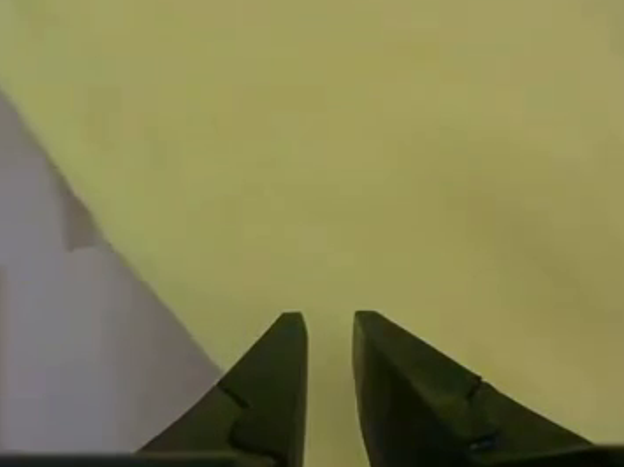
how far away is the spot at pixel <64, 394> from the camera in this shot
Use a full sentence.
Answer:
In this image, the depth of the spot at pixel <64, 394> is roughly 155 millimeters.
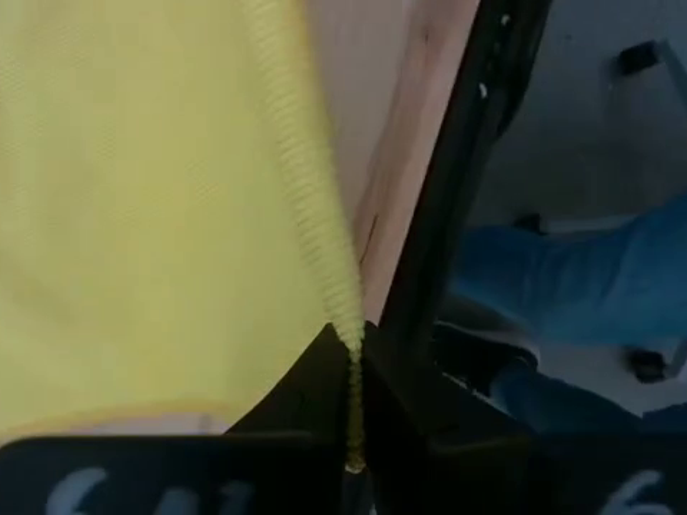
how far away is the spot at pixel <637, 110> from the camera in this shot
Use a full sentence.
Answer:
In this image, the depth of the spot at pixel <637, 110> is roughly 854 millimeters.
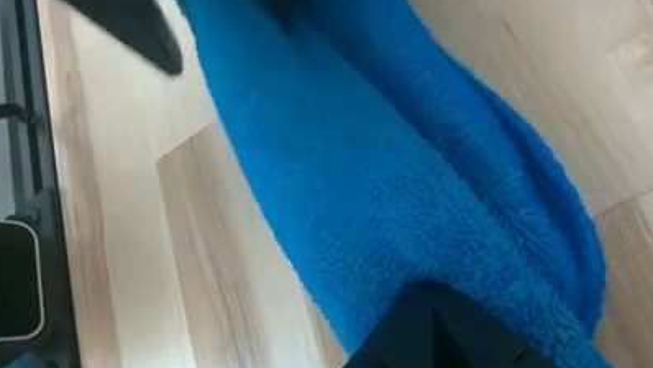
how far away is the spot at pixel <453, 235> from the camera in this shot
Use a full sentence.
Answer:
In this image, the depth of the spot at pixel <453, 235> is roughly 98 millimeters.
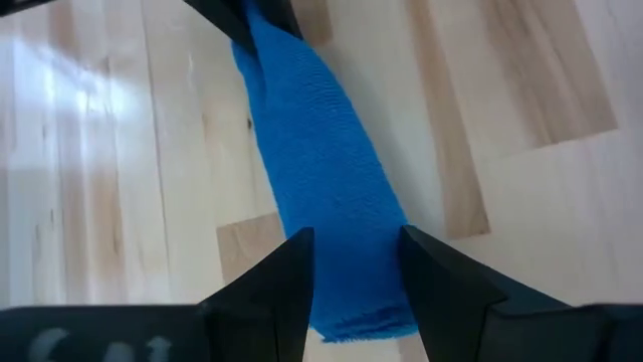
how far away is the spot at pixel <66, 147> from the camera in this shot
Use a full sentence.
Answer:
In this image, the depth of the spot at pixel <66, 147> is roughly 261 millimeters.
